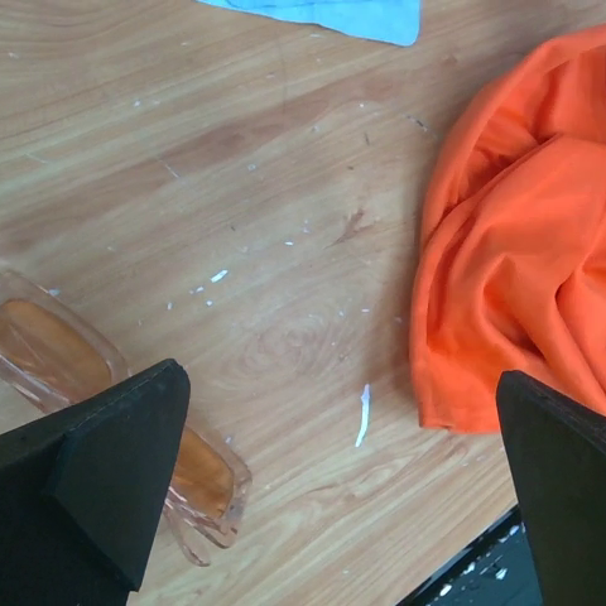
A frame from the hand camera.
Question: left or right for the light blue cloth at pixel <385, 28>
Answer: Right

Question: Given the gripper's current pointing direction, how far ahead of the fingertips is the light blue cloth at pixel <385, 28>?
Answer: 21.5 centimetres

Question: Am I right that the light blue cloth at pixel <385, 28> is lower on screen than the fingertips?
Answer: No

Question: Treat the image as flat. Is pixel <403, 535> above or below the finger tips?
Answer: Below

